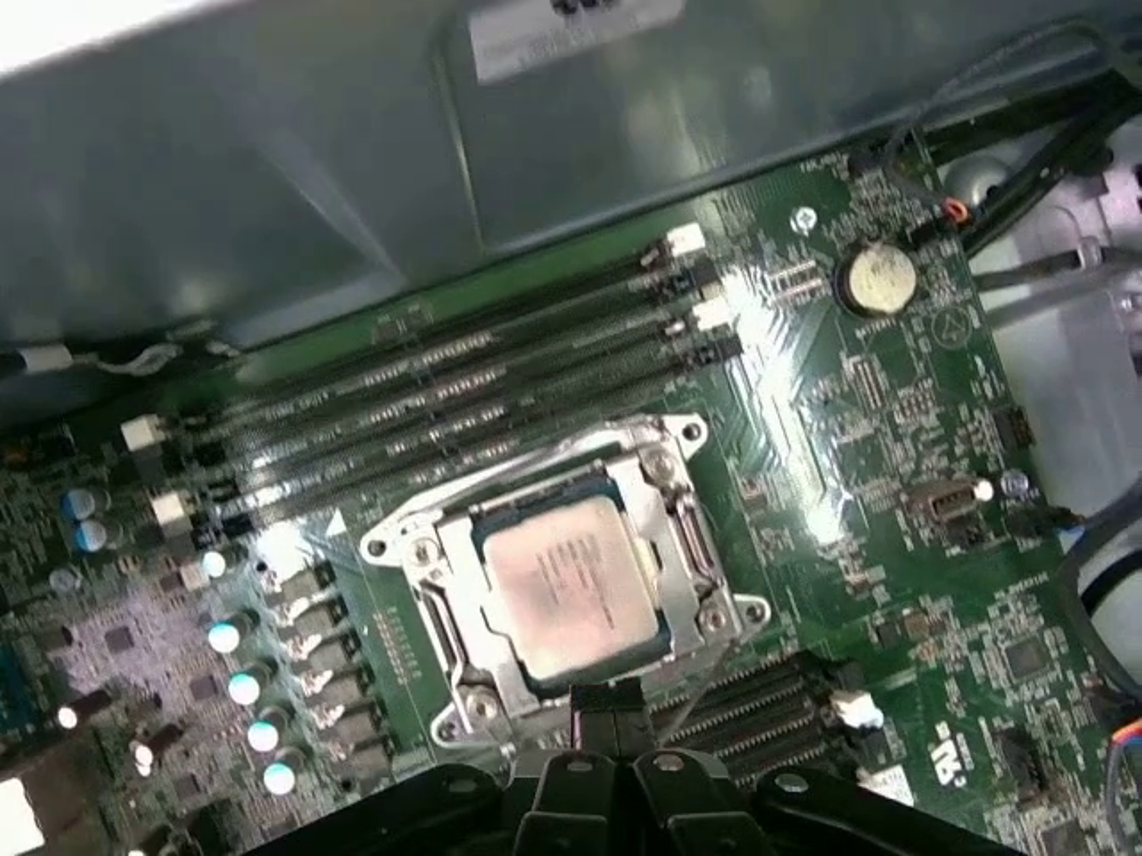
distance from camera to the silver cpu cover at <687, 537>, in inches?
7.8 in
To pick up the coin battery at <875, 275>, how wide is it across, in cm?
2.1 cm
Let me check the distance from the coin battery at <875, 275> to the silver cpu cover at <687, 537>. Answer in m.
0.092 m
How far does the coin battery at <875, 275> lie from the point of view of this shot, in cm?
20.1 cm
